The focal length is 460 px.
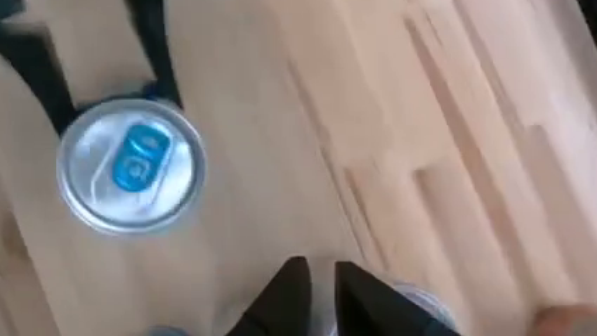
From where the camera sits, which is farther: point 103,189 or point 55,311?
point 55,311

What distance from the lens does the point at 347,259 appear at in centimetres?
29.9

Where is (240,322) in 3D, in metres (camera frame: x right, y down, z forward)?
(-0.009, 0.024, 0.070)

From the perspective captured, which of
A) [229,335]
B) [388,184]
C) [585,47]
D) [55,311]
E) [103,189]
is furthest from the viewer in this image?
[585,47]

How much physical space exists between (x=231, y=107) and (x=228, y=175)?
44mm

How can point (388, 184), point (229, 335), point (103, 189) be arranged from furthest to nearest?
point (388, 184), point (103, 189), point (229, 335)

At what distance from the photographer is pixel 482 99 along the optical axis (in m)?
0.364

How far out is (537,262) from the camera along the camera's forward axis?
35.6 cm

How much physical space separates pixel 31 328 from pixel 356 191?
0.848ft

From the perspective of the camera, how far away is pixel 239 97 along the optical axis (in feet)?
0.993

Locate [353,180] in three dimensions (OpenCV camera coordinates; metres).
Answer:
(0.042, 0.010, 0.349)

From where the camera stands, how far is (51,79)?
0.671 feet

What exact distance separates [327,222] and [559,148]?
0.678 feet

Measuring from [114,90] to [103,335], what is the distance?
0.157 m

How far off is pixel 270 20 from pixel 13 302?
28.2 cm

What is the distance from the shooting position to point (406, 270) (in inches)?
13.62

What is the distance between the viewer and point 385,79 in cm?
35.9

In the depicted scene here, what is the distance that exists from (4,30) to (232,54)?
14.3 cm

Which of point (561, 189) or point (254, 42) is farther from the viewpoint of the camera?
point (561, 189)

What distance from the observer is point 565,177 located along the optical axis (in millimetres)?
364

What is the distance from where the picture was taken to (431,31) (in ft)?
1.200

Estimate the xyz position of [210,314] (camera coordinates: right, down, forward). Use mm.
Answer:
(-57, 94, 285)
